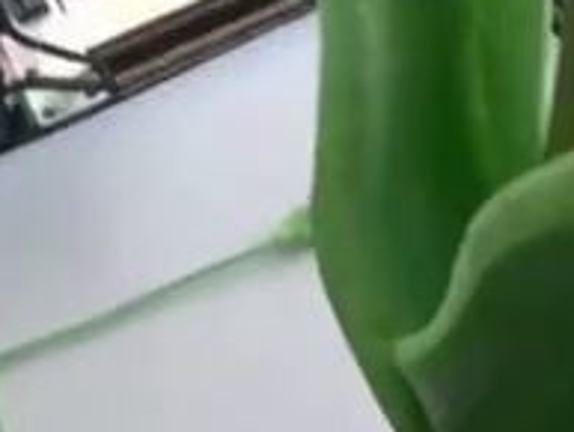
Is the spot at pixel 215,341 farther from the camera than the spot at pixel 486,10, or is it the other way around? The spot at pixel 215,341 is farther.
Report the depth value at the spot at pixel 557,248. It's roughly 6.2cm from the lens.
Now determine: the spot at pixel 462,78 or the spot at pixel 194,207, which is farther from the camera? The spot at pixel 194,207 is further.
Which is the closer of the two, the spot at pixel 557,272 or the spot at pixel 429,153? It's the spot at pixel 557,272.
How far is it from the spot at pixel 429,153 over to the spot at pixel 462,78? approx 0.7cm
